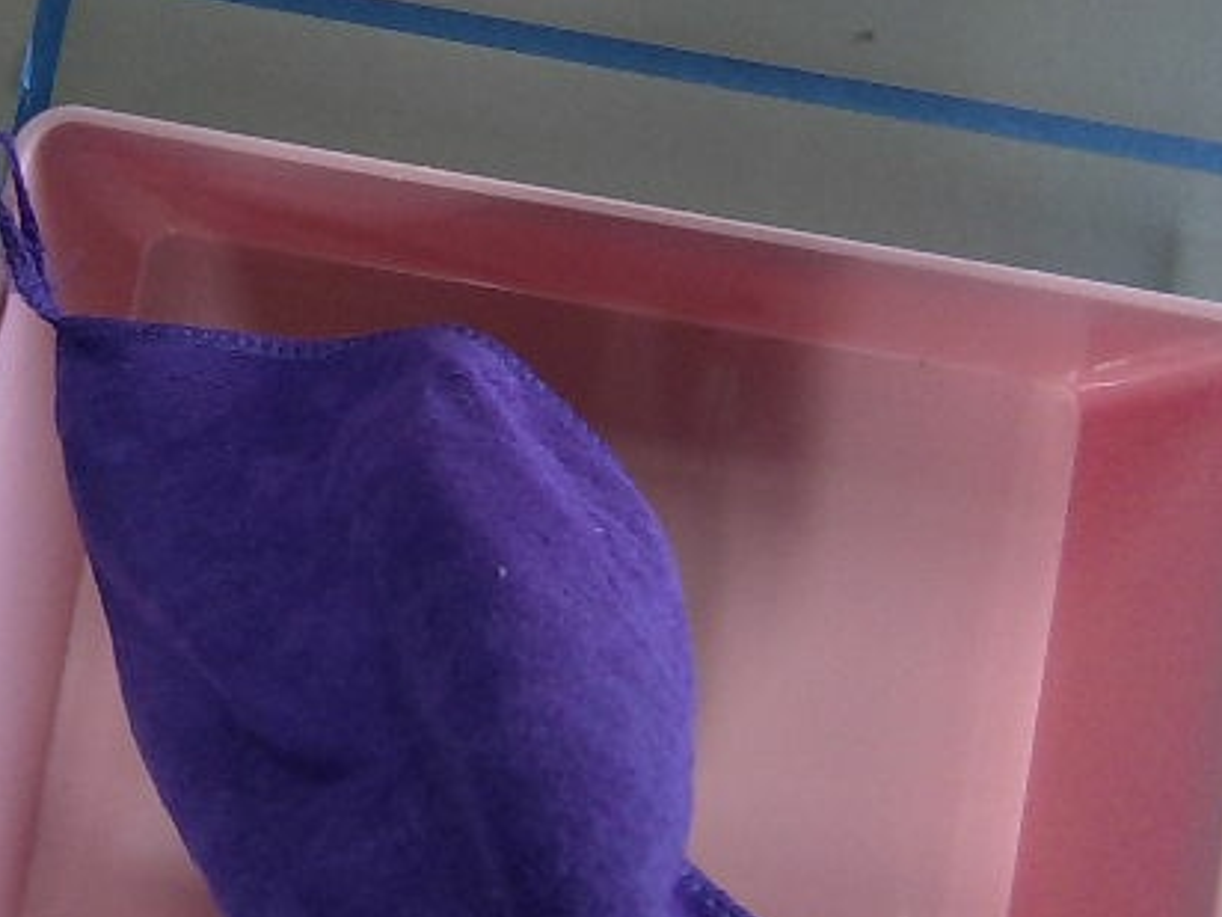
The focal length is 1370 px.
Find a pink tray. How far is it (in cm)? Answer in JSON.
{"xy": [971, 500], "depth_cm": 43.9}
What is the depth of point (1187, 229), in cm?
45.1
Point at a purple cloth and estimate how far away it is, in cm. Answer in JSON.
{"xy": [390, 589], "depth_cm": 26.7}
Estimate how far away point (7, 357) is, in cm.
34.4
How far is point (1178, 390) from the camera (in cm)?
39.5
